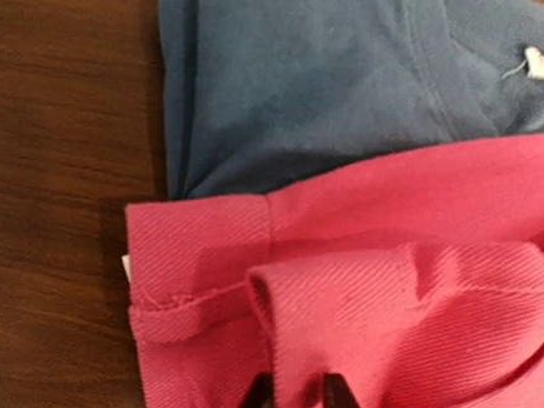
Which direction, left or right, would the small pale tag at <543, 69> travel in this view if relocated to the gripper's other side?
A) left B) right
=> A) left
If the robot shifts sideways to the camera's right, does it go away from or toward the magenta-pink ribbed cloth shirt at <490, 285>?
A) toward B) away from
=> A) toward
